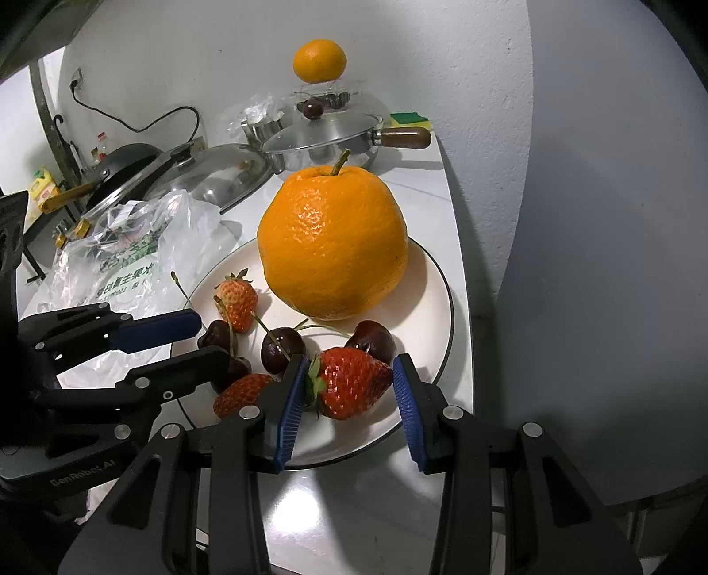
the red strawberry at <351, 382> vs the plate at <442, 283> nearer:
red strawberry
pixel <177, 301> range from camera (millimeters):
218
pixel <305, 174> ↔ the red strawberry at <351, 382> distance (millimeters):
112
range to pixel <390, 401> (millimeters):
131
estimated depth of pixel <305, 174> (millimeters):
142
